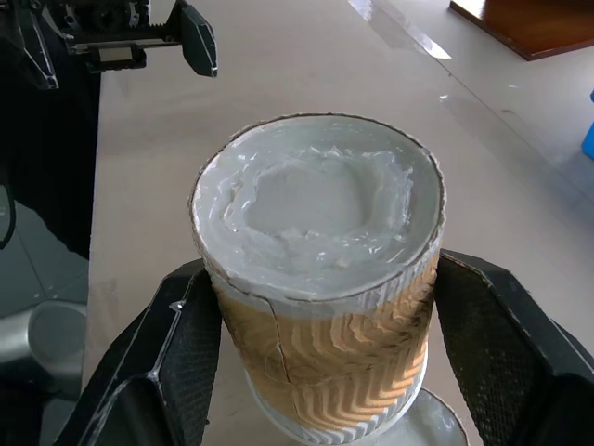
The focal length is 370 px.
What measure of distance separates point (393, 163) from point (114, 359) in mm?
68

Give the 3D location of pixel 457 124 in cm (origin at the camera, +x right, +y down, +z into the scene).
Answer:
(16.1, -9.8, 35.7)

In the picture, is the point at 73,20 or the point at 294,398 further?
the point at 73,20

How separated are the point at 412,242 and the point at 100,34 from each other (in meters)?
0.28

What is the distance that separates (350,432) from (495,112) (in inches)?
14.57

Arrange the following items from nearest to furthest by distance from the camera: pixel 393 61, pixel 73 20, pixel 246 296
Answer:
pixel 246 296, pixel 73 20, pixel 393 61

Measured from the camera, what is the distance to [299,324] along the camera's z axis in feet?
0.22

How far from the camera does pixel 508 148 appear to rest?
0.33 metres

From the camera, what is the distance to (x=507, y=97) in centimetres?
37.9

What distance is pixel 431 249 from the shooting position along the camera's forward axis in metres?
0.07

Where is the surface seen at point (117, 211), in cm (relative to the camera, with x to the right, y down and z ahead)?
(-14.9, -1.1, 30.8)

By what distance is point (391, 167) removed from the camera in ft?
0.28

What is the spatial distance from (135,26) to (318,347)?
0.28m

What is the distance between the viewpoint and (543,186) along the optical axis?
0.30m

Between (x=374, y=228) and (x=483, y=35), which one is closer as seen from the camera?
(x=374, y=228)

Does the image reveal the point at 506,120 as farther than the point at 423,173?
Yes

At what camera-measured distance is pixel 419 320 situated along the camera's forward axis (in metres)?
0.08

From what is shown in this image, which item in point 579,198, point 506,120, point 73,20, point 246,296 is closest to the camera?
point 246,296

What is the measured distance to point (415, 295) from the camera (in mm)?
73

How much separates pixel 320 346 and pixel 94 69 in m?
0.28

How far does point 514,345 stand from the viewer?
61 millimetres

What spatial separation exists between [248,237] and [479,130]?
13.64 inches

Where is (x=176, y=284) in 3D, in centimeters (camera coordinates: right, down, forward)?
(-2.5, 1.3, 7.9)
